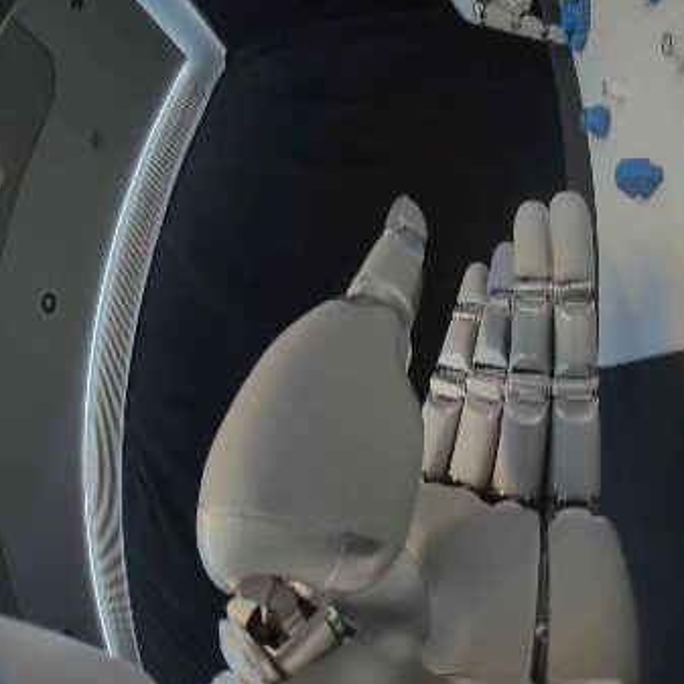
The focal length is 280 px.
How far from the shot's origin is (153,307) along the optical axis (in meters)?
1.31

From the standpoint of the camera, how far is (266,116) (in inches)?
43.85

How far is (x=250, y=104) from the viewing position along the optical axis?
1.20 metres

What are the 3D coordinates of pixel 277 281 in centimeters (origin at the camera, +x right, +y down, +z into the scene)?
(-22.1, -16.1, 91.5)

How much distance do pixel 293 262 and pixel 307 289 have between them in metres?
0.10

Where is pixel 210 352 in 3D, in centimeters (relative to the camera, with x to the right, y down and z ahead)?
(-51.8, 3.6, 103.2)

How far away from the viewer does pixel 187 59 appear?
1.19 metres

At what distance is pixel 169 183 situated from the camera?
1.38 m

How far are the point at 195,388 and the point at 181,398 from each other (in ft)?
0.37

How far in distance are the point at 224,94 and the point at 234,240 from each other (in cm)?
98.1

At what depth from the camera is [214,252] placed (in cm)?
110.9

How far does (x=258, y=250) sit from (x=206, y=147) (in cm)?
84.0

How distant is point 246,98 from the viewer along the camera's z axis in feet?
4.05

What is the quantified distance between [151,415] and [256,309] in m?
0.81

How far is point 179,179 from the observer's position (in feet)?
4.62

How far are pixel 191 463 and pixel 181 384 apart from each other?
268 millimetres

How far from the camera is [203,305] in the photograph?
42.88 inches

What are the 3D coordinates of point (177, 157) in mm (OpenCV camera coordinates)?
(-1021, -843, 1373)
